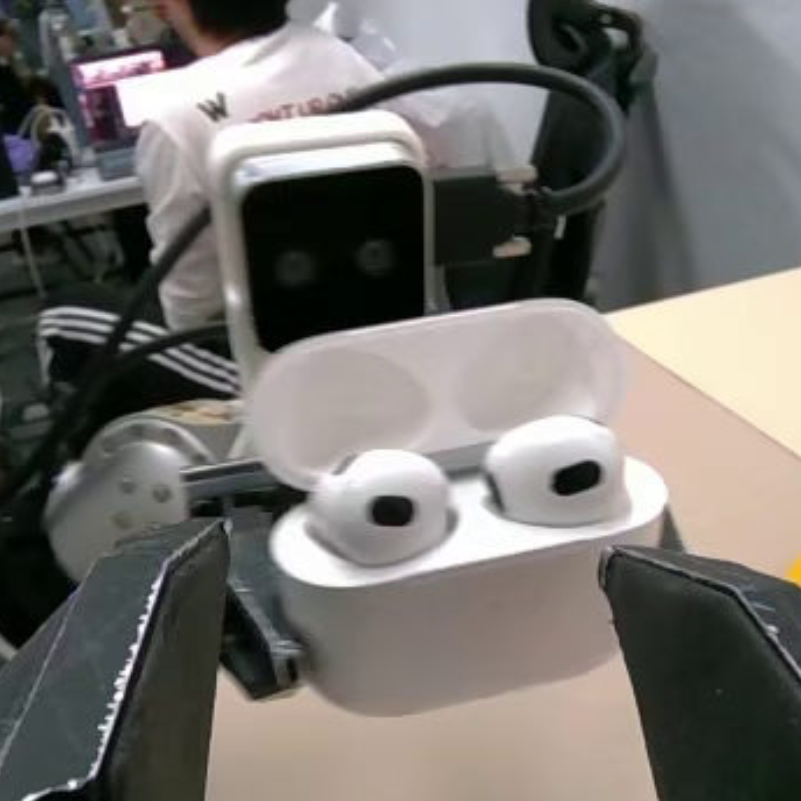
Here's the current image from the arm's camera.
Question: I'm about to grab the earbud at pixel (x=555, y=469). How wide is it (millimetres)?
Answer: 21 millimetres.

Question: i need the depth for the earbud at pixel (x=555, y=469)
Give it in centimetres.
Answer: 14.1 centimetres.

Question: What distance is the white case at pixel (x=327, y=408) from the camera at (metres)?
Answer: 0.166 metres.

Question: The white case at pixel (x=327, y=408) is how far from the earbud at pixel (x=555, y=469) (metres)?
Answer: 0.045 metres.

